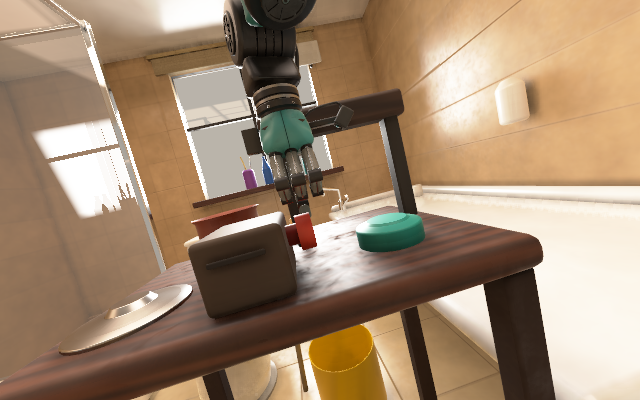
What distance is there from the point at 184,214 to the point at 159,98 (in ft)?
4.107

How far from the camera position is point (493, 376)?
35.33 inches

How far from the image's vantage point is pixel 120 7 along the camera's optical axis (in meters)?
1.777

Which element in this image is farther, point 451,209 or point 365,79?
point 365,79

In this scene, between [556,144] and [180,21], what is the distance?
2.893 m

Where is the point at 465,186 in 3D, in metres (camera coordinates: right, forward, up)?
(1.041, 1.633, 0.097)

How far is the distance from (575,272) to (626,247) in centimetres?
19.6

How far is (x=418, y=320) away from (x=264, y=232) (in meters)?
0.585

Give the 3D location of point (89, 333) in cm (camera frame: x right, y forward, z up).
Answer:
(-27.0, 26.8, -15.7)

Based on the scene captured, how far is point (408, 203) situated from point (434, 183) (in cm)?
186.6

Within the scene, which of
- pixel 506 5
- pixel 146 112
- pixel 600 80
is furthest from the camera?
pixel 146 112

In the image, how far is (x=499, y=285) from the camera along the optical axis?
0.271 meters

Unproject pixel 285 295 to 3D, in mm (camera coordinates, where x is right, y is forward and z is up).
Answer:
(-38, 250, -105)

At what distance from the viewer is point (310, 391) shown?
3.379 ft

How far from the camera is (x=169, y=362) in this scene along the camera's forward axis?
210 mm

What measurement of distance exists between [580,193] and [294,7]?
136.3cm

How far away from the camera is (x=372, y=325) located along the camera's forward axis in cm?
135.3

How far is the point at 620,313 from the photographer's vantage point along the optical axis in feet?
1.356

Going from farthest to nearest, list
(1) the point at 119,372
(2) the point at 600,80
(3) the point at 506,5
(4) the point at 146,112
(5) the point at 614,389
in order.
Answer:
(4) the point at 146,112 → (3) the point at 506,5 → (2) the point at 600,80 → (5) the point at 614,389 → (1) the point at 119,372

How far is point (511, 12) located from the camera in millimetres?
1133

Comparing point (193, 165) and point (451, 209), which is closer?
point (451, 209)

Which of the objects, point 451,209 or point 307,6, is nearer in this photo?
point 307,6

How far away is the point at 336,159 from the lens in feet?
8.808
